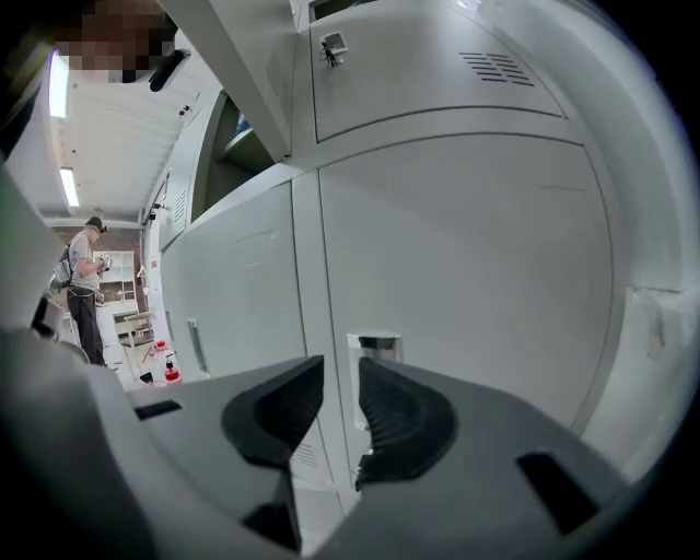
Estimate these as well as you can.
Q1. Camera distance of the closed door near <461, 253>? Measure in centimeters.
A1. ~9.9 cm

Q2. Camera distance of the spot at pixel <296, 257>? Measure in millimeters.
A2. ~147 mm

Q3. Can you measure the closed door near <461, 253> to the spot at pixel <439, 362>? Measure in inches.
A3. ~3.2 in

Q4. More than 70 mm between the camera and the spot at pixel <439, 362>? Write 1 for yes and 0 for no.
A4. 1

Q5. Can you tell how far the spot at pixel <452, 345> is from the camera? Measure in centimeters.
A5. ~10.3 cm

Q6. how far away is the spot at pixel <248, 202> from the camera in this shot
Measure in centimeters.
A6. ~16.7 cm

